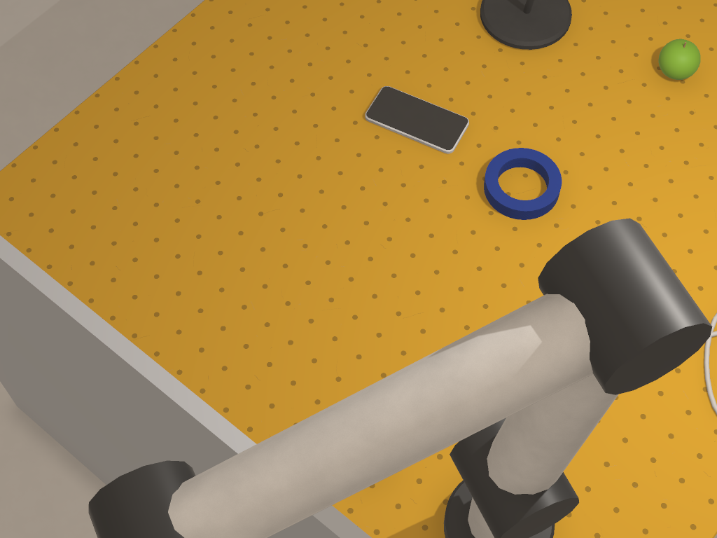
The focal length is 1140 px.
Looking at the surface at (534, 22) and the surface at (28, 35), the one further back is the surface at (28, 35).
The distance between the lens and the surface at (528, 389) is 1.0 metres.
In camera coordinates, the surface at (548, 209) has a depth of 1.7 metres.
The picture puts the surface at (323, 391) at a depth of 1.5 metres.
